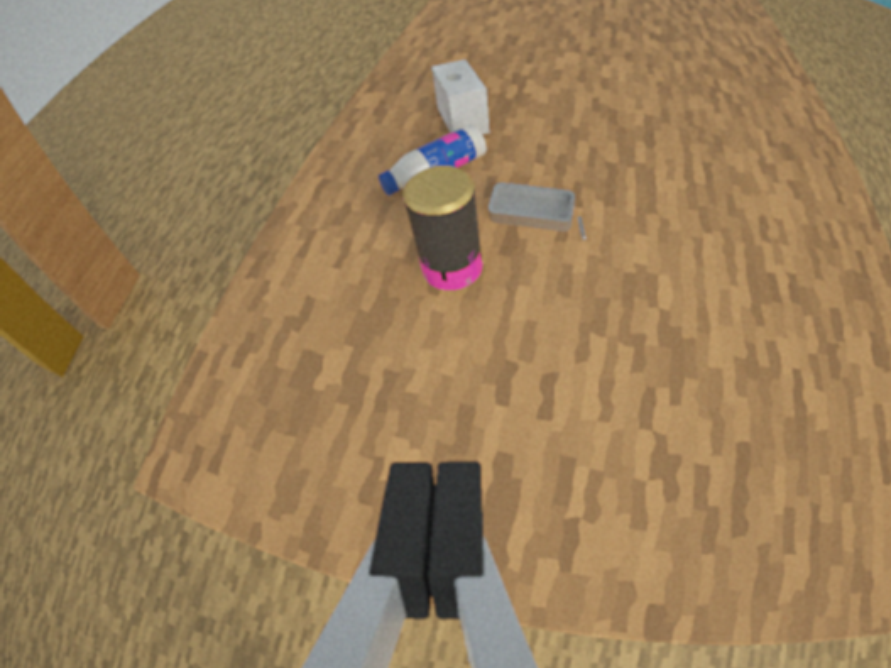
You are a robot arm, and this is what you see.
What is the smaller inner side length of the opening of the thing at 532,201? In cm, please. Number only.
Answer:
4.3
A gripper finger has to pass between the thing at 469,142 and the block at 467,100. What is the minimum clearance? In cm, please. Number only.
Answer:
1.9
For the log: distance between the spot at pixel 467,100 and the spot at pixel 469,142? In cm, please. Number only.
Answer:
7.0
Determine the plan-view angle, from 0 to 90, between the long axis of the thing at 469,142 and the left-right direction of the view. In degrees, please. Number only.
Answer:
33
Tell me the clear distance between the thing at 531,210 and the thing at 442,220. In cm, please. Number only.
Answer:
4.8
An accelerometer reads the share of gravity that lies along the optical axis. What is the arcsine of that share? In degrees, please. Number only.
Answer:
58
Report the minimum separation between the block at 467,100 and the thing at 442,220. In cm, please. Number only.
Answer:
20.2
